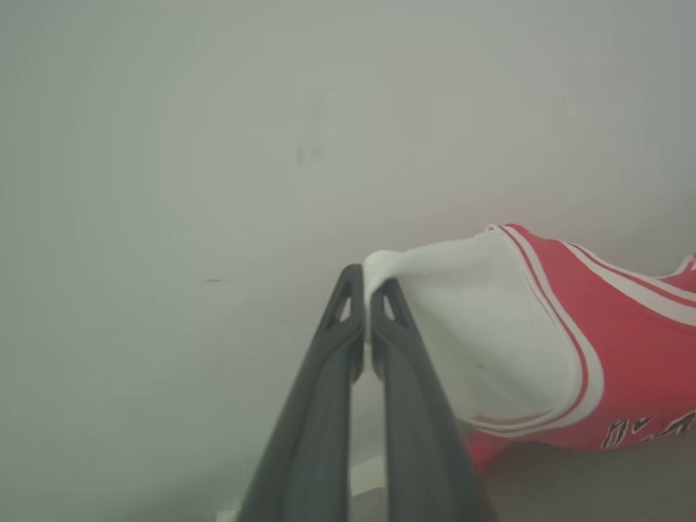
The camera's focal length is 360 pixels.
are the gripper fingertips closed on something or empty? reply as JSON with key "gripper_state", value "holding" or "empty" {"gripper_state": "holding"}
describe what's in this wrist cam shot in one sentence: A dark two-fingered gripper is pinching the white part of a red and white garment with striped trim, against a plain pale grey-green surface.
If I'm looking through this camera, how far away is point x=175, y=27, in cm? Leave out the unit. 24.4
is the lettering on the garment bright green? No, it's black with a pale outline.
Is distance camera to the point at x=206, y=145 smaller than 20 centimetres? No.
